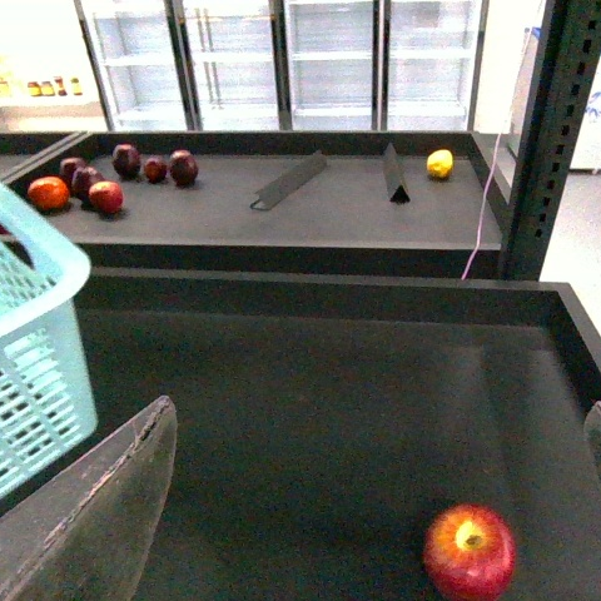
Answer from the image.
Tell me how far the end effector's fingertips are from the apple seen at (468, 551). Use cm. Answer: 38.1 centimeters
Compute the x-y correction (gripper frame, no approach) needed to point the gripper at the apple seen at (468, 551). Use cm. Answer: 10.1 centimeters right, 31.8 centimeters down
